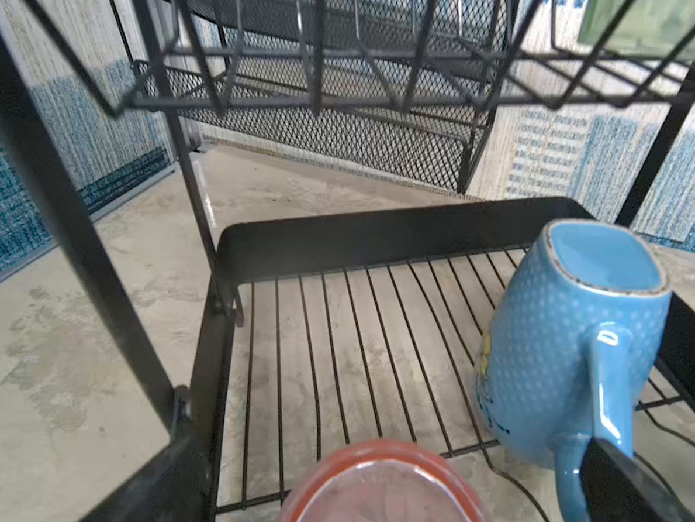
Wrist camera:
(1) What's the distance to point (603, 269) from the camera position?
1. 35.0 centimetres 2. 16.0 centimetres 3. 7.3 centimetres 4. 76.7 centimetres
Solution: 2
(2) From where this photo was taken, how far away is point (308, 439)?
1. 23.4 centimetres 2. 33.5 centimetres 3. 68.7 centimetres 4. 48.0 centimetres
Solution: 1
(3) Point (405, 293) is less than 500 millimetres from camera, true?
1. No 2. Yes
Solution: 2
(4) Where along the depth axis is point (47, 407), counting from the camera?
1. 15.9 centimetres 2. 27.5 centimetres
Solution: 2
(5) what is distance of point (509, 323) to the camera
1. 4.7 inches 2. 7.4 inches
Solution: 2
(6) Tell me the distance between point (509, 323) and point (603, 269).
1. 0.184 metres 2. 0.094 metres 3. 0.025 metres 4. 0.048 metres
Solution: 4
